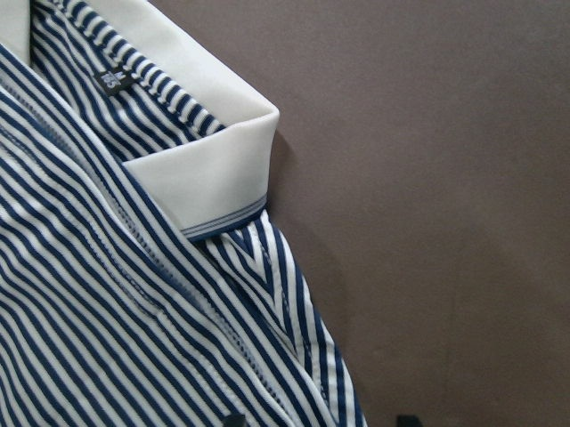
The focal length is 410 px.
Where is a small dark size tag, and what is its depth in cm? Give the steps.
Pixel: (116, 79)
Endpoints: (101, 86), (128, 73)
Span in pixels = sqrt((128 - 101)^2 + (86 - 73)^2) = 30 px
Actual span: about 1.4 cm
Distance from the camera = focal length * actual span / span in pixels = 410 * 1.4 / 30 = 19.1 cm
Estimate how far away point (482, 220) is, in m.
0.16
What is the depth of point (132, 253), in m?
0.17
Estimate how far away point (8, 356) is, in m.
0.18
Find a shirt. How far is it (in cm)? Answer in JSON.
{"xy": [157, 307], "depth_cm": 17.1}
